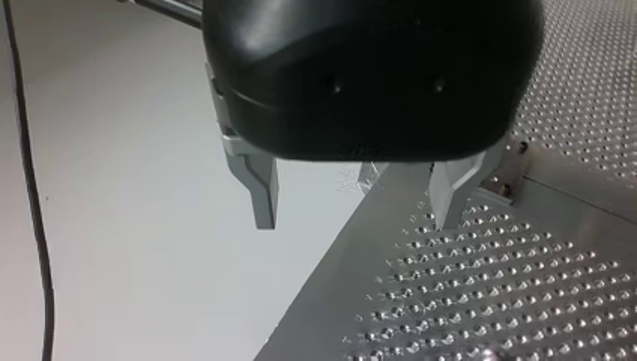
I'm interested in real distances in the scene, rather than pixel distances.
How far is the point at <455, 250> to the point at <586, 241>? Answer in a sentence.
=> They're about 13.0 cm apart.
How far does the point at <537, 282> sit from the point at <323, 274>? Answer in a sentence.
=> I'd say 18.1 cm.
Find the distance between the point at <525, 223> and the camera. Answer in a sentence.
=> That's 43.0 cm.
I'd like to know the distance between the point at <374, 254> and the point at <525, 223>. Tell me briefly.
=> About 15.5 cm, straight-line.
